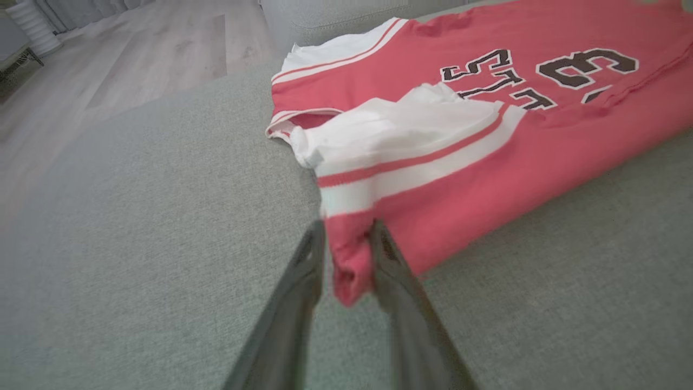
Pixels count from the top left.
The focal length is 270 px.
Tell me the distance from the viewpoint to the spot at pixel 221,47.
139.8cm
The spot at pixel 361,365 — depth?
11.8cm
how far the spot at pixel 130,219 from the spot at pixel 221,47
156.8cm
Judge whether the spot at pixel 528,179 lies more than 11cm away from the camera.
Yes
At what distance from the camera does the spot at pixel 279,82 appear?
24.9cm
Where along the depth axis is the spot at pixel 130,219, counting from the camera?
19.1cm
